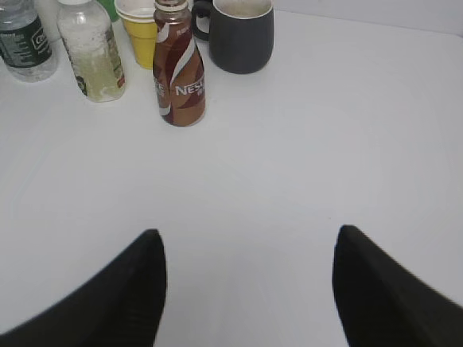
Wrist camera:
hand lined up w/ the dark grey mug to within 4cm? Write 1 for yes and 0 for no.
1
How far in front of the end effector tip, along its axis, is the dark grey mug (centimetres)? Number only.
42.3
